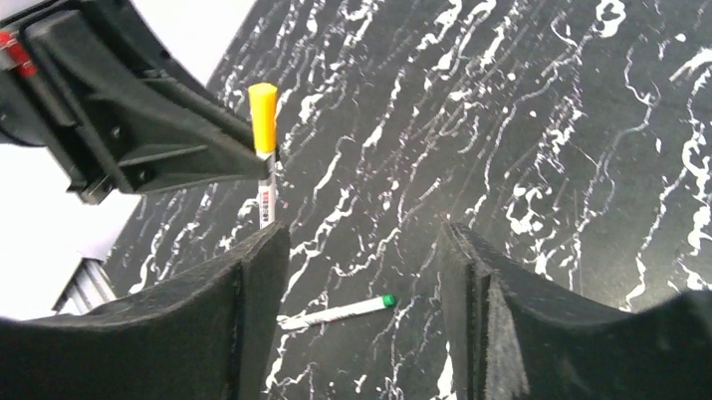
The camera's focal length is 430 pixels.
so is the yellow-orange cap @ (x=261, y=92) left of the tool tip or what
Write 1 for yes and 0 for no.

1

Sideways, where's the green-ended pen @ (x=381, y=302) compared to the fingertips?

right by 0.005 meters

Estimate how much forward motion is left before the fingertips draw level with the yellow-orange cap @ (x=261, y=92).

0.090 meters

Along the direction of approach, how far does the green-ended pen @ (x=381, y=302) lie ahead of the tips?

0.080 meters

